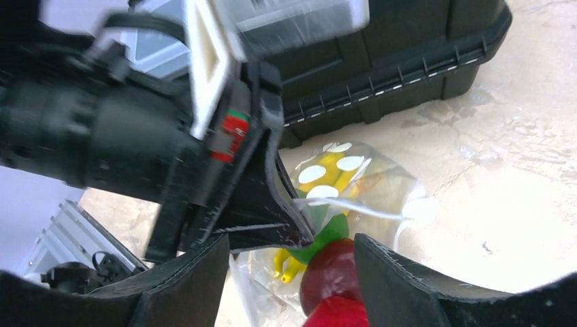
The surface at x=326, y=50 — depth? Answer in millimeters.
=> 281mm
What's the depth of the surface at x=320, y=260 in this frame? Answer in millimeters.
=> 252mm
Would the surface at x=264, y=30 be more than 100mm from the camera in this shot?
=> no
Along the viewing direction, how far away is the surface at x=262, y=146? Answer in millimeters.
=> 122mm
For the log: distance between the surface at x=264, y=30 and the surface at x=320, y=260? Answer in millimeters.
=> 209mm
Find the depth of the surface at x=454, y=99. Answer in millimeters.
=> 392mm
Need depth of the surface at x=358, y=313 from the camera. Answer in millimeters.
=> 201mm
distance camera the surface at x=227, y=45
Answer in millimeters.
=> 84mm
